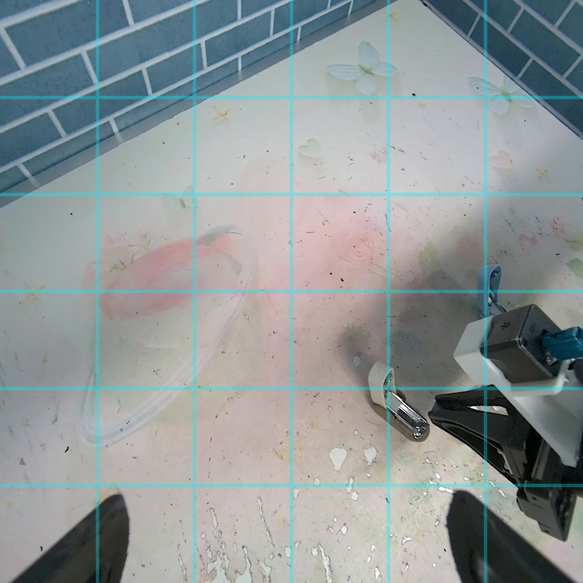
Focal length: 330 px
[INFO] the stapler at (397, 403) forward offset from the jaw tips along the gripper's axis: 20.8 centimetres
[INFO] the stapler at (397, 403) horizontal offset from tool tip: Right: 12.1 centimetres
